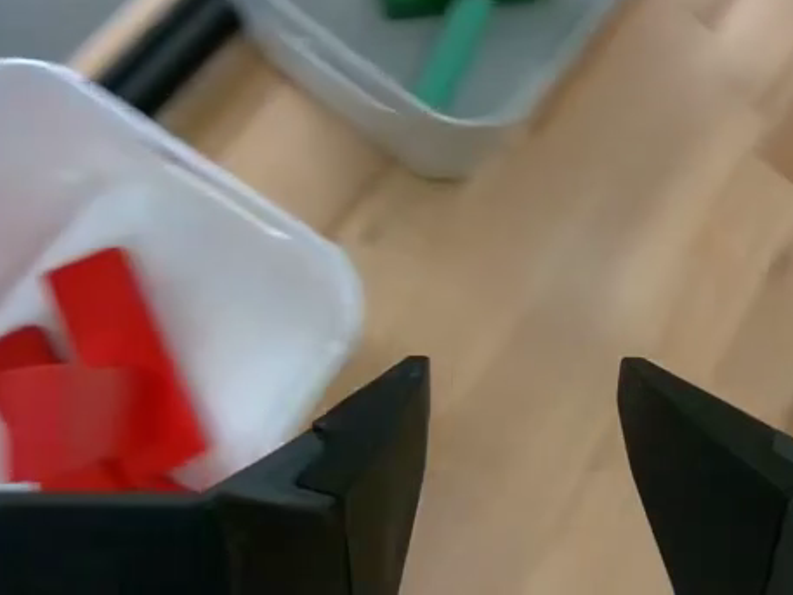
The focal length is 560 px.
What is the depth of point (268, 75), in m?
0.26
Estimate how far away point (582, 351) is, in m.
0.26
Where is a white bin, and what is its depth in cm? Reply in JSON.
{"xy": [75, 181], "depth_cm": 22.3}
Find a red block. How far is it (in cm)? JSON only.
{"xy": [94, 285], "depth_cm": 21.9}
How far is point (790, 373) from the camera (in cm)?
27.8
